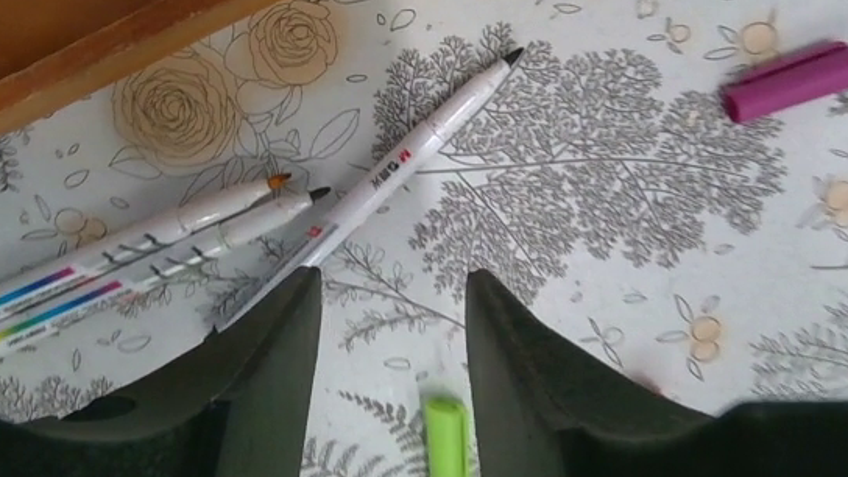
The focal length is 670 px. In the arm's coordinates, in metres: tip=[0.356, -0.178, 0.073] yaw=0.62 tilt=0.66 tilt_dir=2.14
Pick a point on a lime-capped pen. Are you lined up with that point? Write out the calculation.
Lime-capped pen: pixel (446, 454)
Where the gripper would land, going straight down: (387, 213)
Gap right in the picture ~ 0.019 m
Gap up in the picture ~ -0.081 m
Picture right, in the arm's axes = (cos(yaw), sin(yaw)) = (cos(0.62), sin(0.62)) = (0.814, 0.581)
Picture up, in the arm's axes = (-sin(yaw), cos(yaw)) = (-0.581, 0.814)
Move = gap right * picture right + gap up * picture up = 0.019 * (0.814, 0.581) + (-0.081) * (-0.581, 0.814) = (0.063, -0.055) m
Goal = tip + move = (0.356, -0.178) + (0.063, -0.055) = (0.419, -0.233) m
Distance to move = sqrt(0.063**2 + (-0.055)**2) = 0.084 m
Lined up (within 0.02 m)? 0.084 >= 0.02, so no
